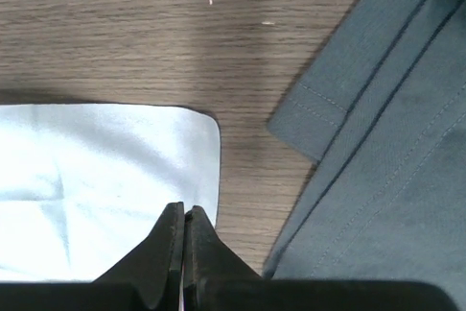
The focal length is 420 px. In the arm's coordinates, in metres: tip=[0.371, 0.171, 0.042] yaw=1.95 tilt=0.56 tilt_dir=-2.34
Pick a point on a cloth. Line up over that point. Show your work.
Cloth: at (64, 176)
Going straight down, the gripper lands at: (200, 180)
Error right in the image ≈ -0.065 m
Error up in the image ≈ -0.004 m
Image right, in the arm's axes = (cos(yaw), sin(yaw)) = (cos(1.95), sin(1.95)) = (-0.370, 0.929)
Image up, in the arm's axes = (-sin(yaw), cos(yaw)) = (-0.929, -0.370)
Move = error right · image right + error up · image up = -0.065 · (-0.370, 0.929) + (-0.004) · (-0.929, -0.370) = (0.028, -0.059) m
New position = tip + move = (0.371, 0.171) + (0.028, -0.059) = (0.399, 0.112) m
Length of the move = √(0.028² + (-0.059)²) = 0.065 m
Lined up before the move (within 0.02 m)? 0.065 ≥ 0.02, so no
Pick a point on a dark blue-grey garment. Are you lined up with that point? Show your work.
Dark blue-grey garment: at (439, 109)
Going straight down, the gripper lands at: (200, 180)
Error right in the image ≈ 0.082 m
Error up in the image ≈ 0.038 m
Image right, in the arm's axes = (cos(yaw), sin(yaw)) = (cos(1.95), sin(1.95)) = (-0.370, 0.929)
Image up, in the arm's axes = (-sin(yaw), cos(yaw)) = (-0.929, -0.370)
Move = error right · image right + error up · image up = 0.082 · (-0.370, 0.929) + 0.038 · (-0.929, -0.370) = (-0.066, 0.062) m
New position = tip + move = (0.371, 0.171) + (-0.066, 0.062) = (0.305, 0.233) m
Length of the move = √((-0.066)² + 0.062²) = 0.091 m
Lined up (within 0.02 m)? 0.091 ≥ 0.02, so no
